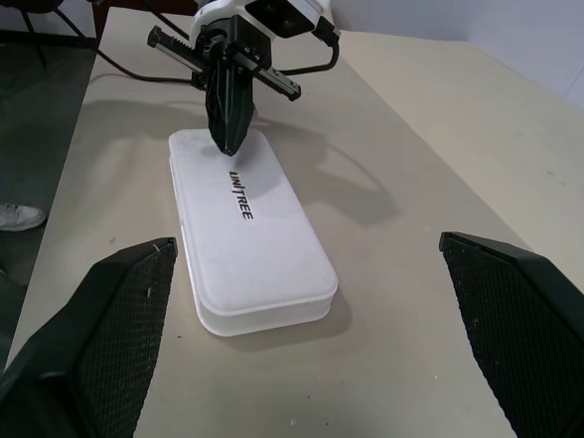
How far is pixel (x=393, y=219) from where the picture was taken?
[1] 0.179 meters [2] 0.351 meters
[2]
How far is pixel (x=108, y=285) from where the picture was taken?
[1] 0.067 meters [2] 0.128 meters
[1]
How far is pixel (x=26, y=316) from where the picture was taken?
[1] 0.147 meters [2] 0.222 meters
[2]
